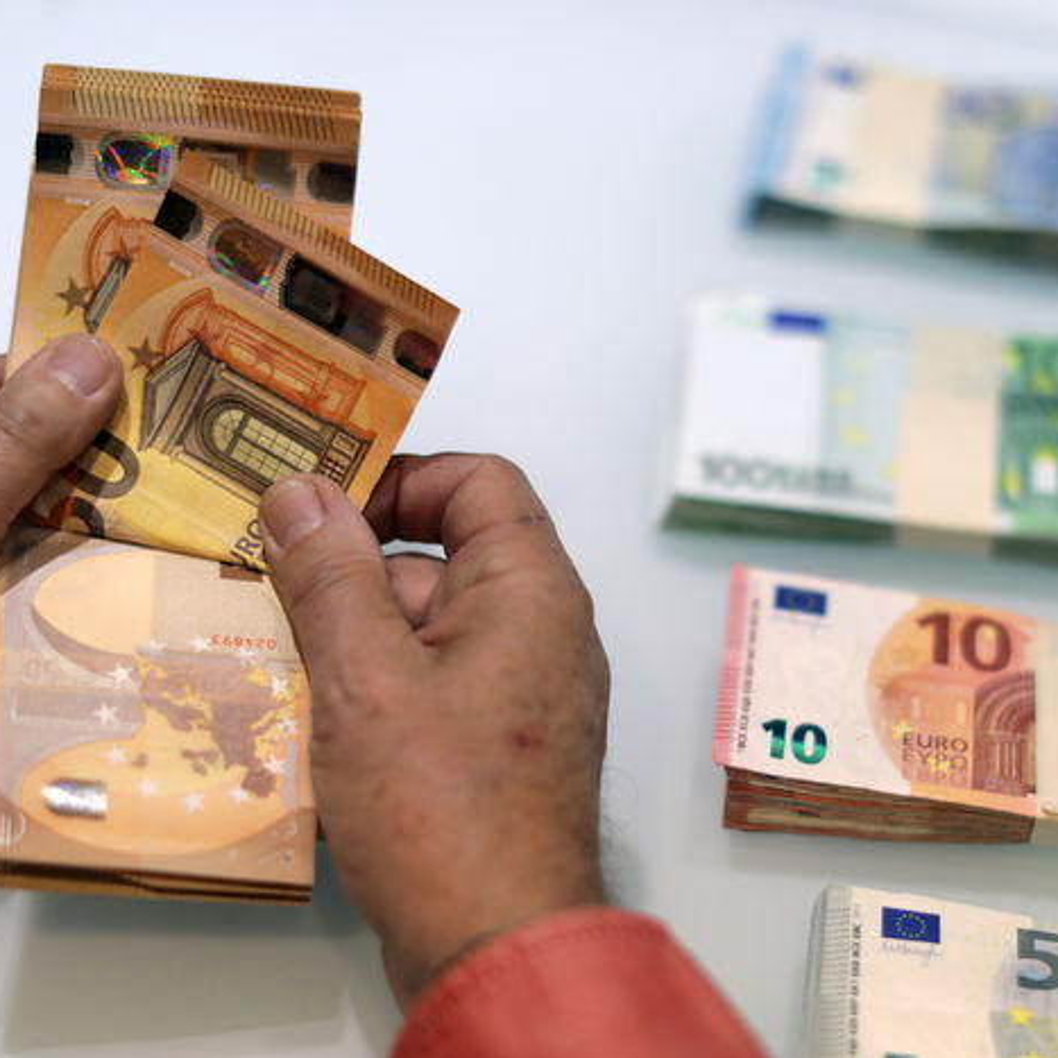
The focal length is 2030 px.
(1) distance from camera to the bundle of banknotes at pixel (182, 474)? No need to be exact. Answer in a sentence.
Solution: From the lens, the bundle of banknotes at pixel (182, 474) is about 45 cm away.
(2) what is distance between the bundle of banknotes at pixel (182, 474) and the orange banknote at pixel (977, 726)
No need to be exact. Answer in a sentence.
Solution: A straight line from the bundle of banknotes at pixel (182, 474) to the orange banknote at pixel (977, 726) would be 20 cm long.
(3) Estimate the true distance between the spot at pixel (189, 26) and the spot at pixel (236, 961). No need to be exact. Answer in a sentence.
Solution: The 3D distance between the spot at pixel (189, 26) and the spot at pixel (236, 961) comes to 28 cm.
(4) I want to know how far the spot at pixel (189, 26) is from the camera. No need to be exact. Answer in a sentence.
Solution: The photo places the spot at pixel (189, 26) at a depth of 58 cm.
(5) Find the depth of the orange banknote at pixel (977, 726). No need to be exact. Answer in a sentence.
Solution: The range from the camera to the orange banknote at pixel (977, 726) is 49 cm.
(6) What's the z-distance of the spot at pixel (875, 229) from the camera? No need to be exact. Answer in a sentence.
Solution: From the lens, the spot at pixel (875, 229) is about 58 cm away.
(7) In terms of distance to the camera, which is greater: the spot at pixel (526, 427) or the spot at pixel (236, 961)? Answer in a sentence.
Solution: Between the spot at pixel (526, 427) and the spot at pixel (236, 961), the greater distance from the camera belongs to the spot at pixel (526, 427).
